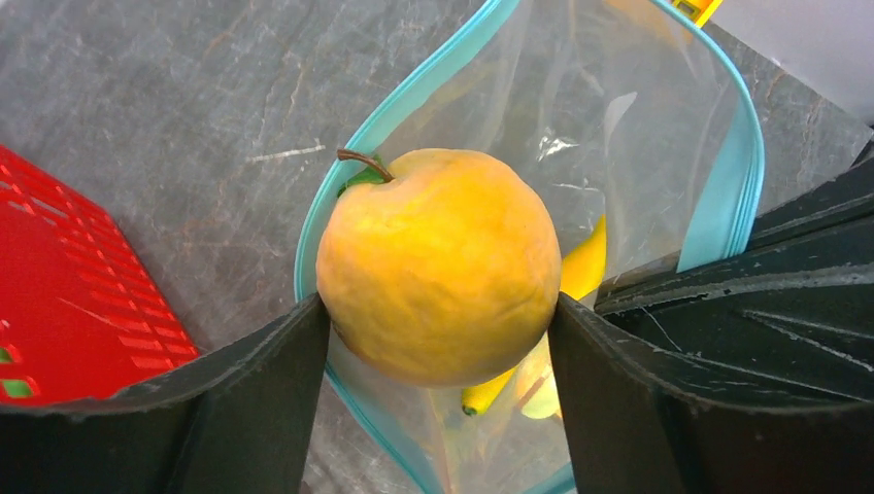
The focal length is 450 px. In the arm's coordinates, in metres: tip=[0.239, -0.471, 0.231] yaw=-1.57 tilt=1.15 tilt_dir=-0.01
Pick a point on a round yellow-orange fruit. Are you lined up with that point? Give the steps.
Round yellow-orange fruit: at (438, 266)
Spot straight below the gripper: (438, 303)
Gap right in the image ≈ 0.000 m
Gap up in the image ≈ 0.004 m
Image right, in the arm's axes = (cos(yaw), sin(yaw)) = (cos(-1.57), sin(-1.57)) = (0.001, -1.000)
Image up, in the arm's axes = (-sin(yaw), cos(yaw)) = (1.000, 0.001)
Move = gap right × image right + gap up × image up = 0.000 × (0.001, -1.000) + 0.004 × (1.000, 0.001) = (0.004, 0.000) m
Target = tip + move = (0.239, -0.471) + (0.004, 0.000) = (0.243, -0.471) m
Distance to move = √(0.004² + 0.000²) = 0.004 m
Lined up (within 0.02 m)? 0.004 < 0.02, so yes
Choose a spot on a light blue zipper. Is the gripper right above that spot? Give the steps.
Light blue zipper: at (721, 196)
Spot straight below the gripper: (438, 303)
Gap right in the image ≈ 0.068 m
Gap up in the image ≈ 0.018 m
Image right, in the arm's axes = (cos(yaw), sin(yaw)) = (cos(-1.57), sin(-1.57)) = (0.001, -1.000)
Image up, in the arm's axes = (-sin(yaw), cos(yaw)) = (1.000, 0.001)
Move = gap right × image right + gap up × image up = 0.068 × (0.001, -1.000) + 0.018 × (1.000, 0.001) = (0.018, -0.068) m
Target = tip + move = (0.239, -0.471) + (0.018, -0.068) = (0.257, -0.539) m
Distance to move = √(0.018² + (-0.068)²) = 0.070 m
Lined up (within 0.02 m)? 0.070 ≥ 0.02, so no
